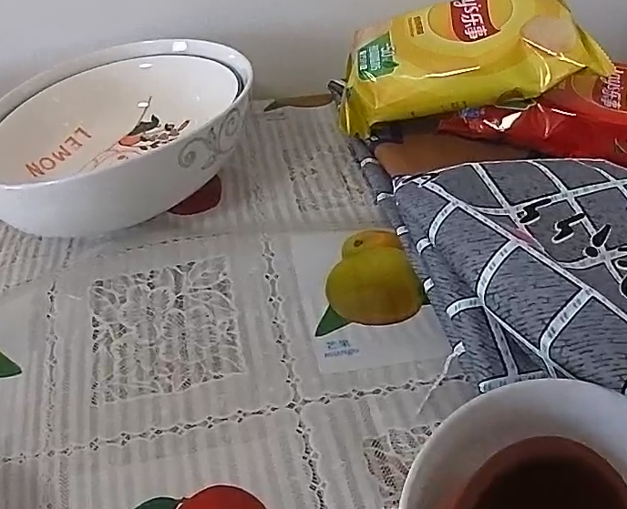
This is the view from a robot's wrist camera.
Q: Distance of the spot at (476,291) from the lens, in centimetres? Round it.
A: 24
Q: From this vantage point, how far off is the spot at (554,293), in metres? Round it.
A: 0.21
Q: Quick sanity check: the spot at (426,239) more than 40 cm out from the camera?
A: No.
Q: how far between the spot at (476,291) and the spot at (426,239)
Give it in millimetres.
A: 51
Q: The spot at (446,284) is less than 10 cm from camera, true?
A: No.
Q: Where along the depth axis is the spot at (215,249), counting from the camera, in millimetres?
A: 315
